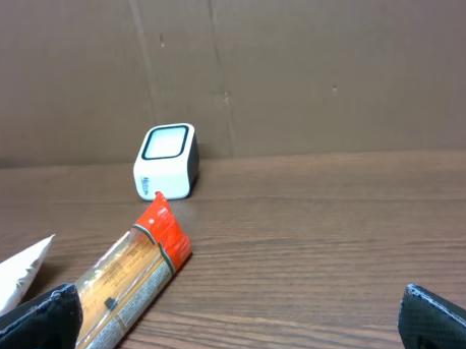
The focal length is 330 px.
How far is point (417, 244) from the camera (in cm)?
36.6
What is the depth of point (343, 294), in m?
0.318
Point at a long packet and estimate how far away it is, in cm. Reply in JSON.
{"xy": [120, 285], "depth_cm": 29.7}
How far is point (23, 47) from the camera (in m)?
0.663
